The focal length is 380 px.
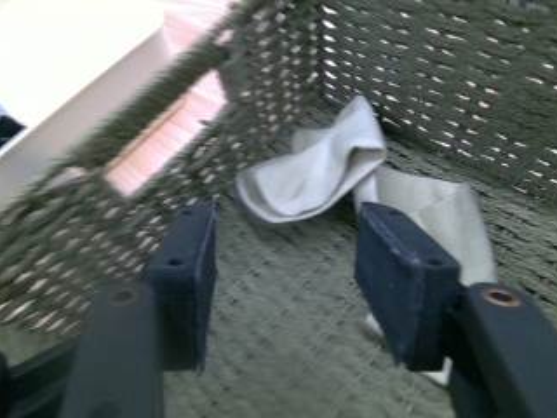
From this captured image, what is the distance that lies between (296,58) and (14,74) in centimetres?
30.3

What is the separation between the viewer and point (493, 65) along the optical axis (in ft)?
0.648

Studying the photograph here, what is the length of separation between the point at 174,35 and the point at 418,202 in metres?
0.296

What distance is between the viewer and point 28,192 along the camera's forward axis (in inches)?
5.86

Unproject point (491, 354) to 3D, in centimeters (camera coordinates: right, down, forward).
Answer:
(3.2, 2.2, 5.9)

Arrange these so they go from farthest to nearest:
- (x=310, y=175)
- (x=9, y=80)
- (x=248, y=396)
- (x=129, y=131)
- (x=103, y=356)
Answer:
1. (x=9, y=80)
2. (x=310, y=175)
3. (x=248, y=396)
4. (x=129, y=131)
5. (x=103, y=356)

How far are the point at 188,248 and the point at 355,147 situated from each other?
0.141 metres

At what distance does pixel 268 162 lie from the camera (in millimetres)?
237

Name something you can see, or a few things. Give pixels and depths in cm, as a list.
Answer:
- socks (336, 171): 21.4 cm

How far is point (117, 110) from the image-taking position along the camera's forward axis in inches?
6.42

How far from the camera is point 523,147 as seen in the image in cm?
22.1

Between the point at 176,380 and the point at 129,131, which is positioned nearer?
the point at 129,131

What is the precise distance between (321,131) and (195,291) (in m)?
0.192

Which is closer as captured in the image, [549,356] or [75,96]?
[549,356]

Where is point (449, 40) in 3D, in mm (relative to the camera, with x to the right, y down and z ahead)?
(89, -88, 203)

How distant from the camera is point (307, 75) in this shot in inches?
10.60

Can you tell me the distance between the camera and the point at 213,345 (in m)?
0.216

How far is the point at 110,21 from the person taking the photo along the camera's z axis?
1.120 ft
